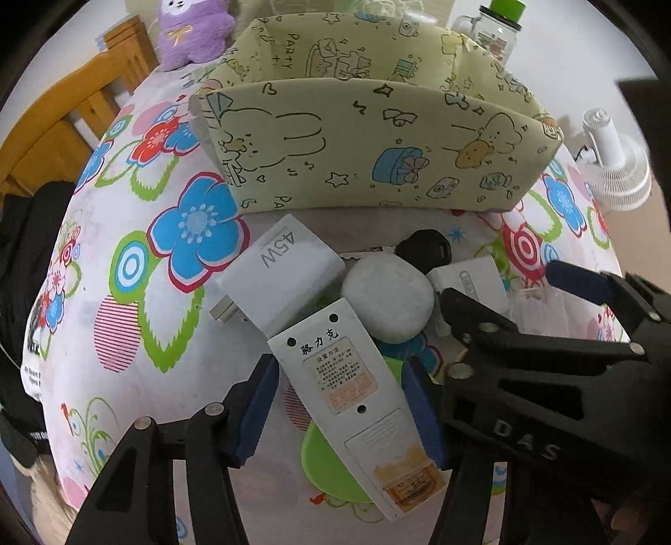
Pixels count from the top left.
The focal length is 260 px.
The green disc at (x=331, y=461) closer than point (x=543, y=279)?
Yes.
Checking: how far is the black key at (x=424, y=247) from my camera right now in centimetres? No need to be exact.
16 centimeters.
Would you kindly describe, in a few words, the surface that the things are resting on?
table with a floral tablecloth
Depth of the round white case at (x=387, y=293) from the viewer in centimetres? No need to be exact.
14 centimeters.
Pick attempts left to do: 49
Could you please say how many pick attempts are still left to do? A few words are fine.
49 pick attempts
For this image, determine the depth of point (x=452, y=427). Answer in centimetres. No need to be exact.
6 centimeters.
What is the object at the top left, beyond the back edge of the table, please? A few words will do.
a purple plush toy
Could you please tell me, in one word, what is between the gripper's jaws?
box
